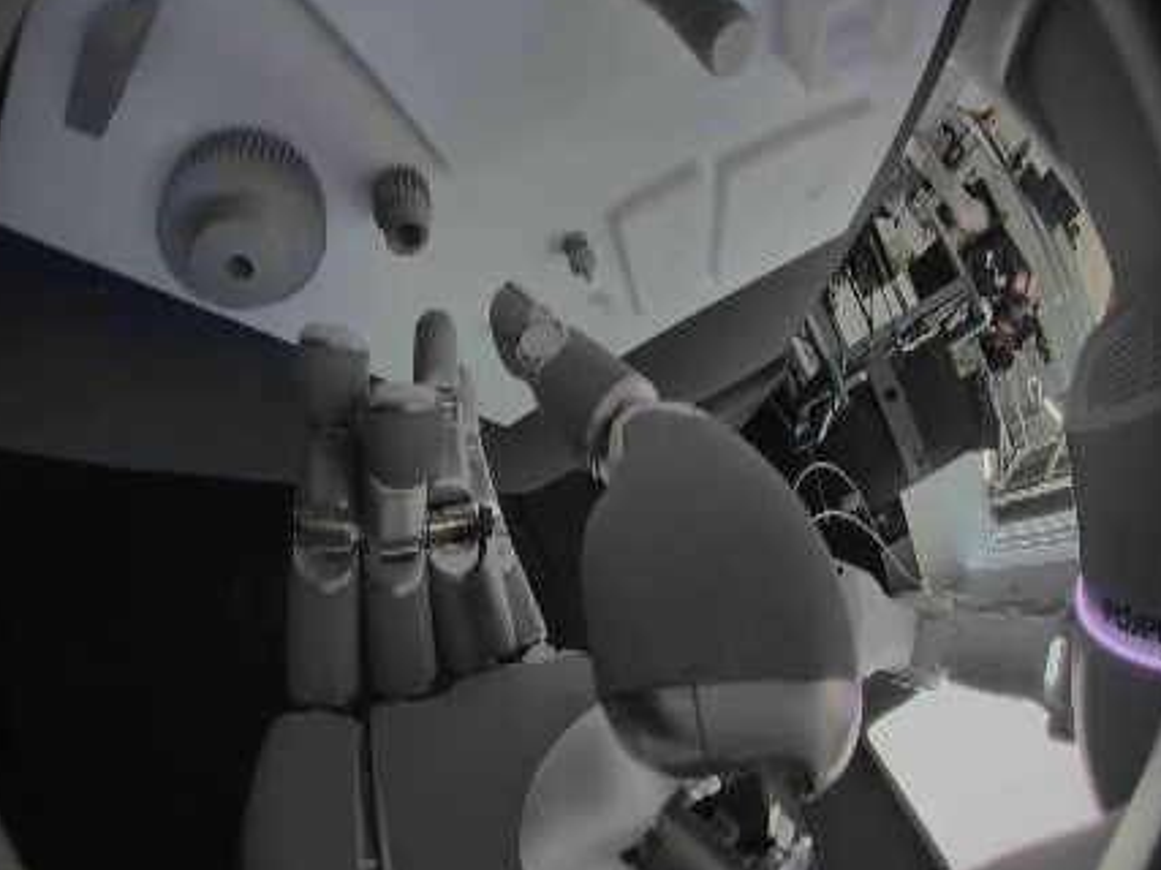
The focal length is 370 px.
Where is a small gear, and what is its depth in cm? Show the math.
Location: (403, 202)
Endpoints: (401, 167), (401, 254)
Size in pixels = 254 - 167 = 87 px
True size ≈ 2.7 cm
Depth = focal length * true size / size in pixels = 370 * 2.7 / 87 = 11.5 cm
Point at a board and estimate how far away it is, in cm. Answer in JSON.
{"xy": [485, 66], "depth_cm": 8.3}
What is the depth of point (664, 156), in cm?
14.7
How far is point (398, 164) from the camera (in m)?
0.110
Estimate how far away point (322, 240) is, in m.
0.106
